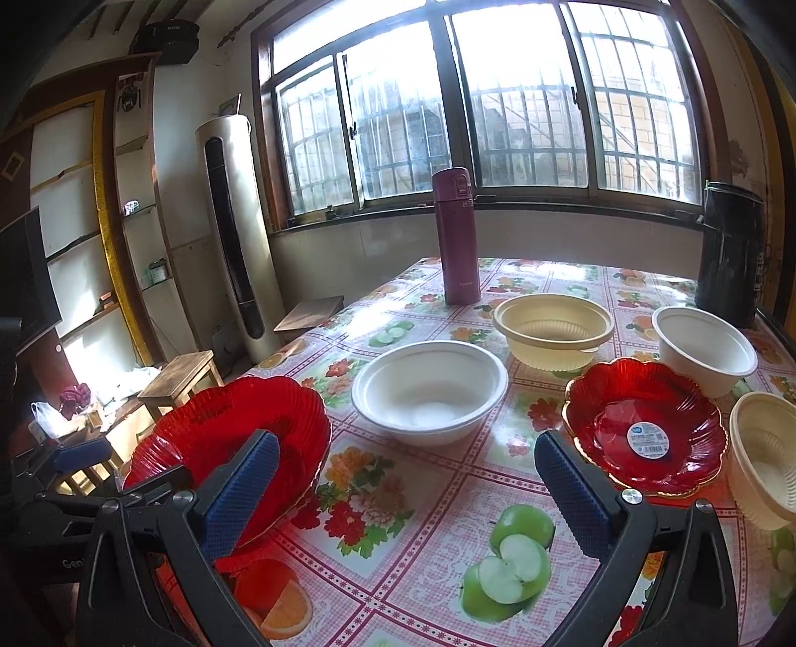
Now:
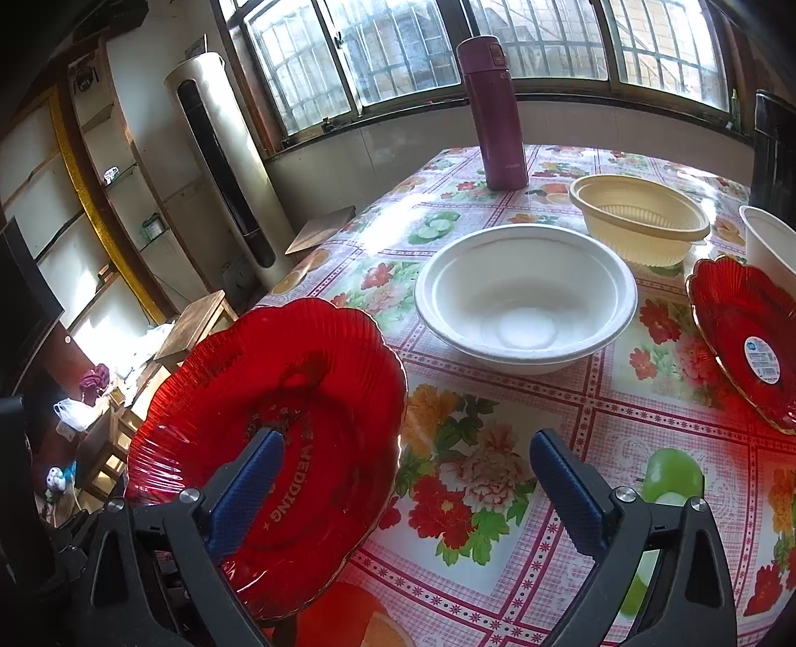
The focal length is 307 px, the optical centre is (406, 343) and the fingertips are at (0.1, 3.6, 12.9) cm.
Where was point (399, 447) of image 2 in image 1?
[327, 482]
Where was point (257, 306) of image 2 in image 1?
[247, 375]
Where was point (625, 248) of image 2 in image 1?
[531, 358]
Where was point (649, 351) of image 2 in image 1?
[527, 436]
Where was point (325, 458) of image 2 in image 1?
[279, 484]
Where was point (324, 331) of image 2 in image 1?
[291, 402]
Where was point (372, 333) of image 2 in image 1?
[320, 409]
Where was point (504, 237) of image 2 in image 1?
[428, 350]
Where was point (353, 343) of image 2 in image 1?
[308, 414]
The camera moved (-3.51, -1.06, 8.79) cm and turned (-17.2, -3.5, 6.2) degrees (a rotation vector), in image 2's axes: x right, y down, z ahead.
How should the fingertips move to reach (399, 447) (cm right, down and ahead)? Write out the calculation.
Same point in image 1: (327, 482)
Lens distortion: too large to triangulate
Estimated depth ~ 11.0 cm
Right of the camera ~ -0.2 cm
Down from the camera ~ 3.9 cm
Offset = (right, down, depth) - fingertips = (-0.2, 3.9, 11.0) - (0.1, 3.6, 12.9) = (-0.3, 0.3, -1.9) cm
Between the fingers? yes
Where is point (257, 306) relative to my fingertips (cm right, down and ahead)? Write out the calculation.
Same point in image 1: (247, 375)
Lens distortion: too large to triangulate
Estimated depth ~ 29.2 cm
Right of the camera ~ -15.5 cm
Down from the camera ~ -3.8 cm
Offset = (right, down, depth) - fingertips = (-15.5, -3.8, 29.2) - (0.1, 3.6, 12.9) = (-15.6, -7.4, 16.3) cm
Between the fingers? no
